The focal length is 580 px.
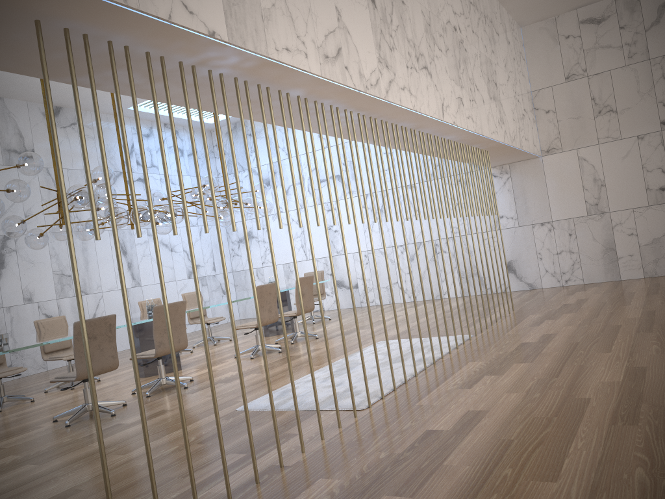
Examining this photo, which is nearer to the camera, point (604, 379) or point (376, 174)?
point (604, 379)

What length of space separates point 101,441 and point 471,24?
725 centimetres

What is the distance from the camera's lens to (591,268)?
10.6 metres

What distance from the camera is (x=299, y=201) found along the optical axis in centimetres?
1382

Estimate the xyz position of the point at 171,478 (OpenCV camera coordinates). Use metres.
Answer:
(-1.02, 1.45, 3.64)

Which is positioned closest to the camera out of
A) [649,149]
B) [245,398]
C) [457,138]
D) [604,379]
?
[245,398]

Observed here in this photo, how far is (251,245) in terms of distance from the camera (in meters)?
14.7

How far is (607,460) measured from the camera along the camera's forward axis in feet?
9.49

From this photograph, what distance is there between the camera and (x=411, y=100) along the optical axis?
5514 mm

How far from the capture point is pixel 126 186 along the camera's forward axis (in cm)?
809

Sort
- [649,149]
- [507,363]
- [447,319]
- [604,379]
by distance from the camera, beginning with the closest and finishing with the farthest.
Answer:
[604,379]
[507,363]
[447,319]
[649,149]

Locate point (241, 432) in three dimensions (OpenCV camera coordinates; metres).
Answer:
(-0.70, 1.41, 4.43)

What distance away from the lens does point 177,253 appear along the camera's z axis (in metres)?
13.5

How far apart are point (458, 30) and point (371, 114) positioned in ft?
8.66

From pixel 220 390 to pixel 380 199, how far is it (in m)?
7.41

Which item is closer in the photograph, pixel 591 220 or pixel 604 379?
pixel 604 379

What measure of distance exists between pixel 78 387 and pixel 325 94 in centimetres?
573

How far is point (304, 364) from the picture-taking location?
6.96 meters

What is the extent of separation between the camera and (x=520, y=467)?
297 cm

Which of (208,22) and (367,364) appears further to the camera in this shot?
(367,364)

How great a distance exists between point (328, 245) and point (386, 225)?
27.7ft

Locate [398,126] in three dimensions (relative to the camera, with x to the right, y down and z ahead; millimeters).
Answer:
(707, -1320, 6176)

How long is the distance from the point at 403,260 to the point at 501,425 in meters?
8.95
